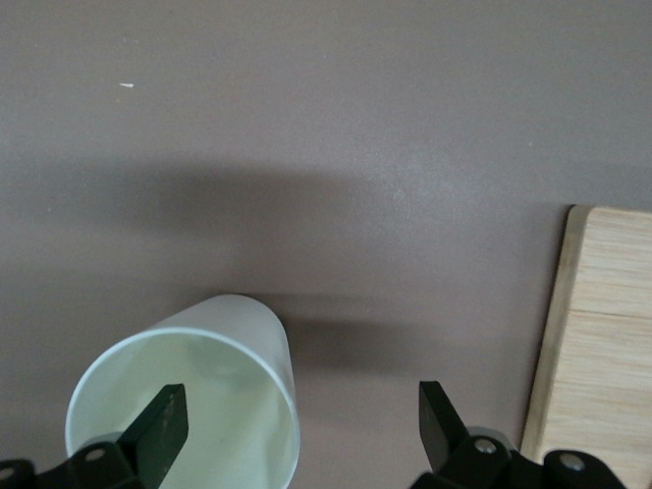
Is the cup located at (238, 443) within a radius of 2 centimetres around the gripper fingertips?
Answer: no
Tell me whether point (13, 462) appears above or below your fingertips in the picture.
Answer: below
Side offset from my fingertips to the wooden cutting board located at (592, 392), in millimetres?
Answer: right by 145 millimetres
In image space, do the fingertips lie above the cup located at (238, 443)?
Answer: yes
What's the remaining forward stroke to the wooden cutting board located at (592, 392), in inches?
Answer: 1.2 inches
